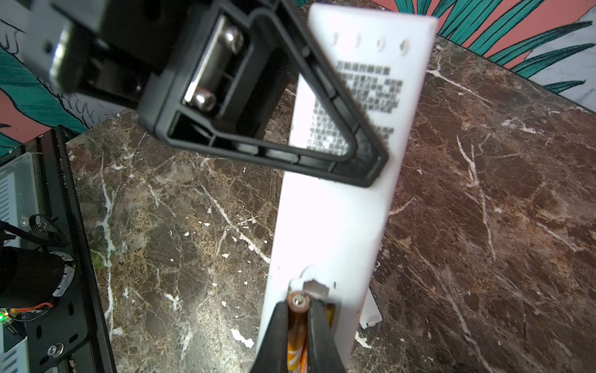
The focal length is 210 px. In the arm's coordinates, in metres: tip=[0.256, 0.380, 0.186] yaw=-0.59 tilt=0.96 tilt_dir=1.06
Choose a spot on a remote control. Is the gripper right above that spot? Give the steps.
Remote control: at (339, 226)
Going straight down, the gripper lands at: (293, 312)
Offset right in the image ≈ 0.022 m
Offset up in the image ≈ 0.032 m
Image right, in the arm's axes = (cos(yaw), sin(yaw)) = (cos(-0.59), sin(-0.59)) = (0.831, -0.556)
Image up, in the arm's axes = (-sin(yaw), cos(yaw)) = (0.556, 0.831)
Move = offset right × image right + offset up × image up = 0.022 × (0.831, -0.556) + 0.032 × (0.556, 0.831) = (0.036, 0.014) m
Goal = tip + move = (0.256, 0.380) + (0.036, 0.014) = (0.292, 0.394) m
Distance to move = √(0.036² + 0.014²) = 0.039 m
Lined up (within 0.02 m)? 0.039 ≥ 0.02, so no
